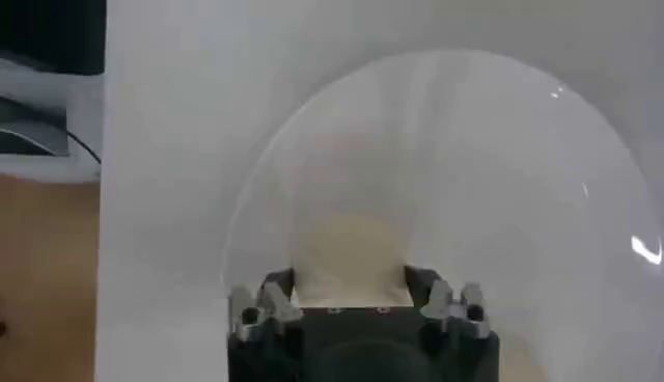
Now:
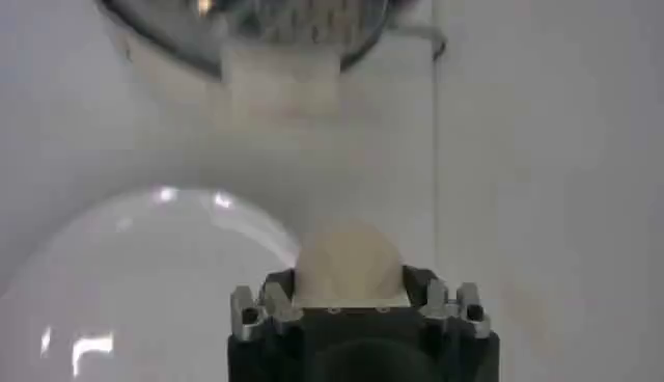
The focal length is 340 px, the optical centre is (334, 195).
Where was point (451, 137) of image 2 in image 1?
out of view
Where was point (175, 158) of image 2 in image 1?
[434, 17]
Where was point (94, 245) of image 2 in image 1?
[341, 138]
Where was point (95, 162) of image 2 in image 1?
[330, 22]
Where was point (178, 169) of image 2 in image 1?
[439, 34]
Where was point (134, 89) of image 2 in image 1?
out of view
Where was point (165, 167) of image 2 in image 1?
[420, 31]
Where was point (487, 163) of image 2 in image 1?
out of view
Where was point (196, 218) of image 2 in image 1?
[476, 104]
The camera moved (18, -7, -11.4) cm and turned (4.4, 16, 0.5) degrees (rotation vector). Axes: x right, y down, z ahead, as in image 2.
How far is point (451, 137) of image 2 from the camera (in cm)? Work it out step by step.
Same point in image 1: out of view, so can't triangulate
Depth ≈ 50.7 cm
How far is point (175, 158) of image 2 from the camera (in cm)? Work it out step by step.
Same point in image 1: (434, 17)
Lens distortion: small
Without the rotation = (434, 17) rotated by (-4.4, -16, -0.5) degrees = (333, 55)
Disparity in x = 333 - 175 = 158 px
Pixels from centre = 333 - 334 = -1 px
Depth = (focal length * move right - pixels from centre * move ahead) / disparity = (340 * 18 - (-1) * (-11.4)) / 158 = (6120 - 11.4) / 158 = 6108.6 / 158 = 38.7 cm
